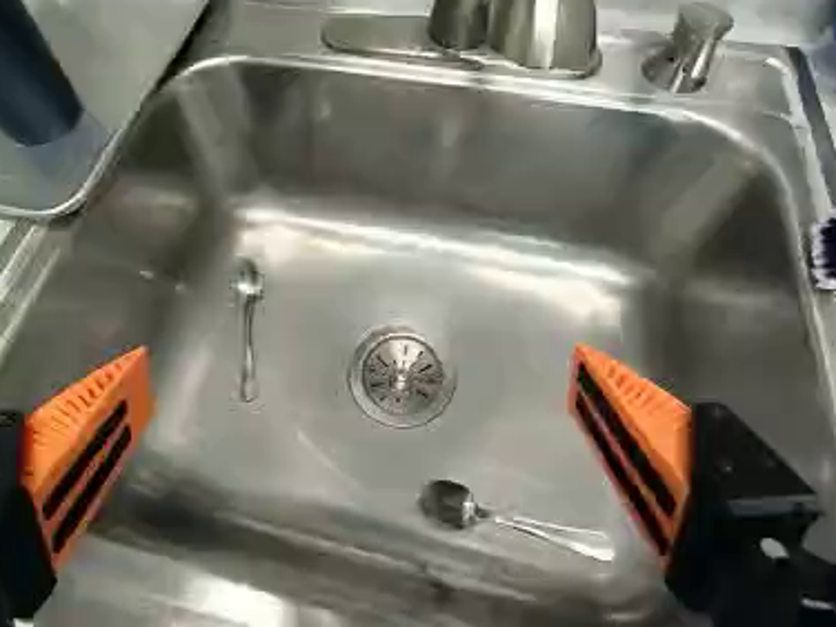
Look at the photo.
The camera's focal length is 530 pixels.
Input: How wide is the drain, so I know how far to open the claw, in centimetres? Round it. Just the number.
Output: 11
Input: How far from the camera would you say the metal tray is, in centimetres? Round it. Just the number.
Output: 55
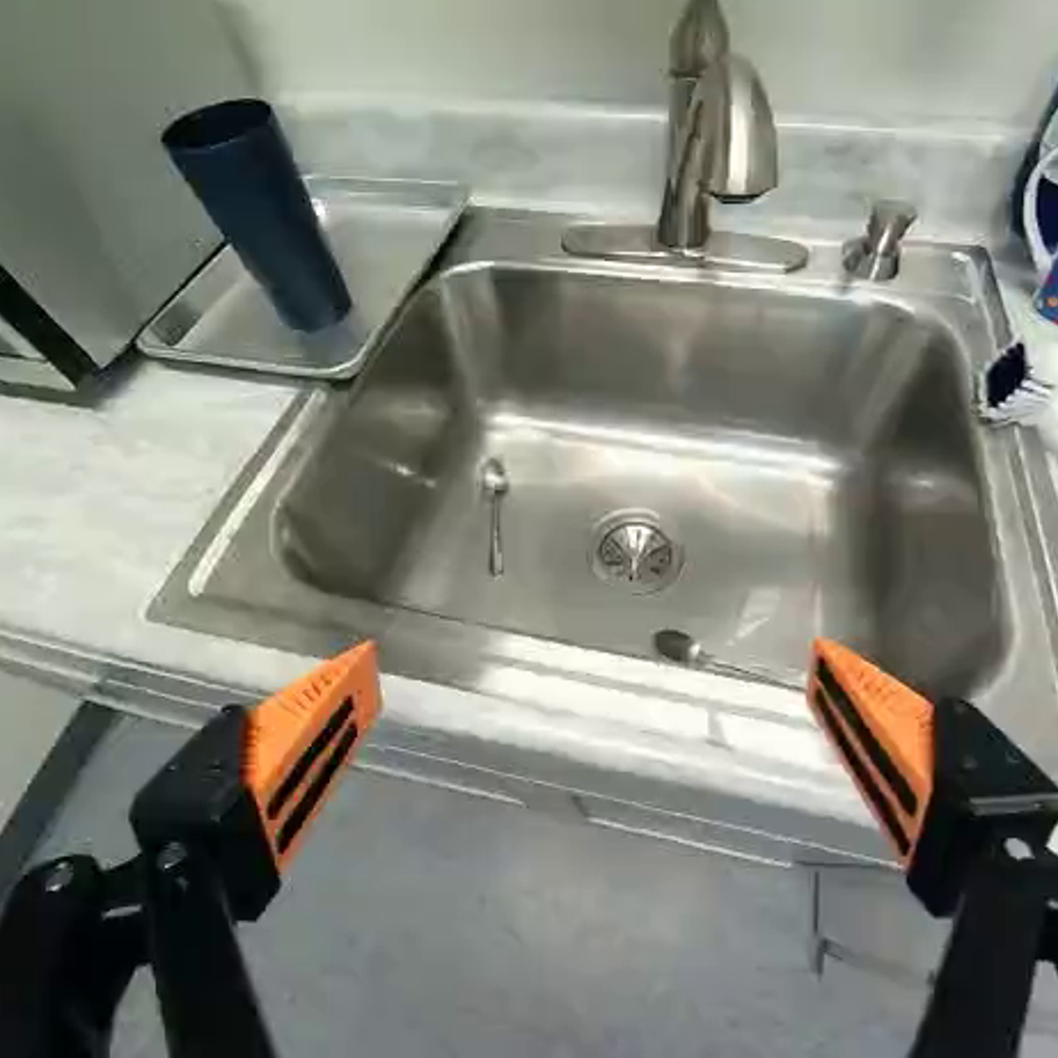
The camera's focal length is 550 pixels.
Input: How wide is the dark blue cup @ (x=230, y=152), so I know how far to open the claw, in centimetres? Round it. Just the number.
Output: 8
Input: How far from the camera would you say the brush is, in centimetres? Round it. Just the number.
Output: 40
